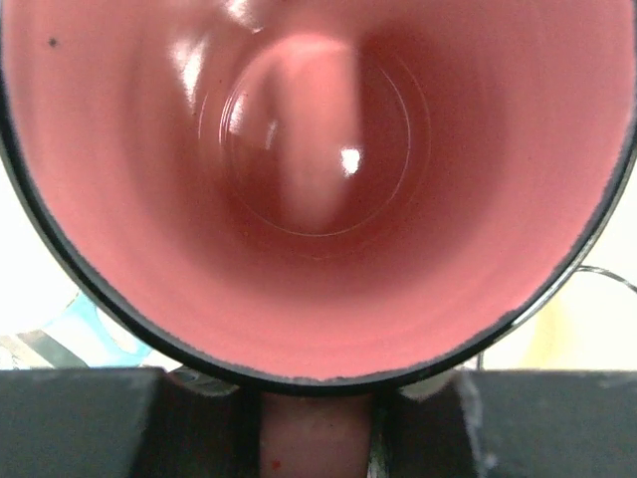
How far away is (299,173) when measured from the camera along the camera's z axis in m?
0.145

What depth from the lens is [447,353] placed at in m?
0.061

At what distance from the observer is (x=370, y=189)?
0.477 ft

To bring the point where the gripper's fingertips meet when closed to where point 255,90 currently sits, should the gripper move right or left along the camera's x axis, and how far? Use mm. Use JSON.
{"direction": "left", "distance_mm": 23}

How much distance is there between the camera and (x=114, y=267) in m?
0.064

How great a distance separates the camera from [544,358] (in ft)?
0.876

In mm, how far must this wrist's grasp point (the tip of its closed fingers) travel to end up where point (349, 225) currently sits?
27

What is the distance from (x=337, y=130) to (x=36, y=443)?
127mm

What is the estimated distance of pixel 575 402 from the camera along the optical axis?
0.104 feet

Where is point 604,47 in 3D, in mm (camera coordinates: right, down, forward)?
(43, -29, 62)

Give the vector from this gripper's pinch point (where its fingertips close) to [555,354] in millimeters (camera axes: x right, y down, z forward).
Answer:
(150, 53, 117)

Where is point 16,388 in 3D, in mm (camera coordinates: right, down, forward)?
(-24, 12, 33)

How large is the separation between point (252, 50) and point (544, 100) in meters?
0.094

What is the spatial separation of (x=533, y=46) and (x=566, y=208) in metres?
0.033

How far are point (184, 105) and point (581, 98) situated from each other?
0.093 meters

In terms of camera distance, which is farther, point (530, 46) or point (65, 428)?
point (530, 46)

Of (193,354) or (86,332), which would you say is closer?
(193,354)

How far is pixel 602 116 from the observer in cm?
6.3

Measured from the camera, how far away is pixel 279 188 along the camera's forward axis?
0.145 metres

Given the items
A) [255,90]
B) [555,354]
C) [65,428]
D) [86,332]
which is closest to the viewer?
[65,428]

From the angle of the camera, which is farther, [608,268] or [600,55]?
[608,268]

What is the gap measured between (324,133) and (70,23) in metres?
0.085

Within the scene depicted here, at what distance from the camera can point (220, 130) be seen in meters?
0.138

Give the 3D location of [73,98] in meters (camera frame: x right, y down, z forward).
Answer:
(-0.041, -0.023, 0.072)

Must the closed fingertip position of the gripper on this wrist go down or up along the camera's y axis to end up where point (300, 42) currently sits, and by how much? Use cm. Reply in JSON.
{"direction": "up", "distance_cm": 8.4}

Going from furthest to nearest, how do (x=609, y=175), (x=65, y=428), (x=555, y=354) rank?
(x=555, y=354) → (x=609, y=175) → (x=65, y=428)

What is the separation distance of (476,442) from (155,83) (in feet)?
0.327
